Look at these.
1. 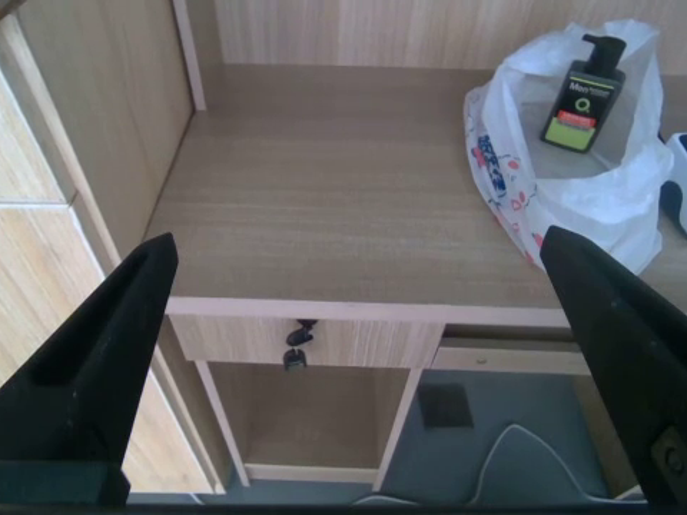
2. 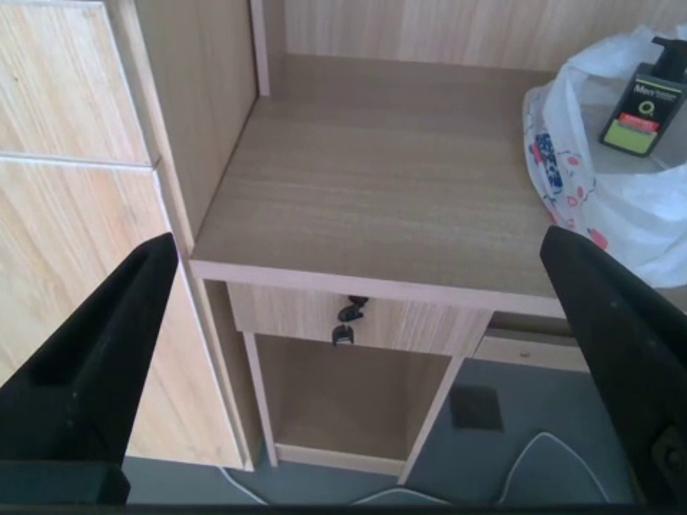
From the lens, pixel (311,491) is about 38.8 inches away.
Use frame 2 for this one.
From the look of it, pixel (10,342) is 26.3 inches from the camera.
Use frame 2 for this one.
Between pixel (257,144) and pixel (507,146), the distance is 12.6 inches.
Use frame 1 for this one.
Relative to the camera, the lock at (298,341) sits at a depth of 19.0 inches.
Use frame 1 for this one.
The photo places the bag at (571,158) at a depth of 24.0 inches.
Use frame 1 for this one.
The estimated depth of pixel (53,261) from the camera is 16.2 inches.
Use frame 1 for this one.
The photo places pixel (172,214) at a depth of 20.1 inches.
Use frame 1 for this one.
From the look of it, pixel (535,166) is 23.1 inches from the camera.
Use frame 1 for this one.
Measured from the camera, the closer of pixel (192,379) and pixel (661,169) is pixel (661,169).
